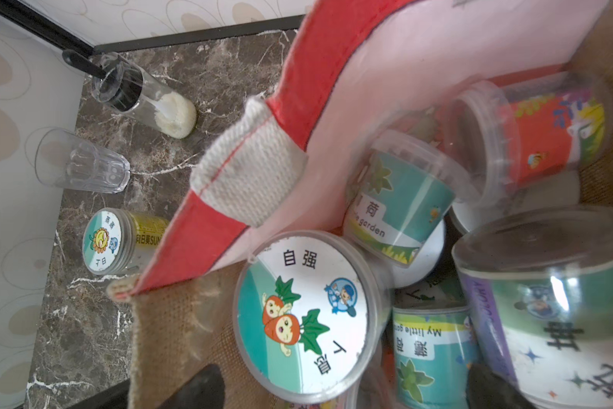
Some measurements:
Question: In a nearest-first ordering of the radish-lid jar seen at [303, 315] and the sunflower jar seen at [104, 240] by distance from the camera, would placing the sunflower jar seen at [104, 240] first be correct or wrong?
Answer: wrong

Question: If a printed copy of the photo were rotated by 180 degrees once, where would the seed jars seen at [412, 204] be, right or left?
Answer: left

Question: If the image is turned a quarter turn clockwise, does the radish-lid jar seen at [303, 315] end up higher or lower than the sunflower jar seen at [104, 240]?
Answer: lower

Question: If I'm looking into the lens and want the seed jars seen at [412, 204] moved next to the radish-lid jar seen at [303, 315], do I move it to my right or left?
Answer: right

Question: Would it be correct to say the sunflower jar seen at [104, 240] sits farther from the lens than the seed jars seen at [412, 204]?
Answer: yes

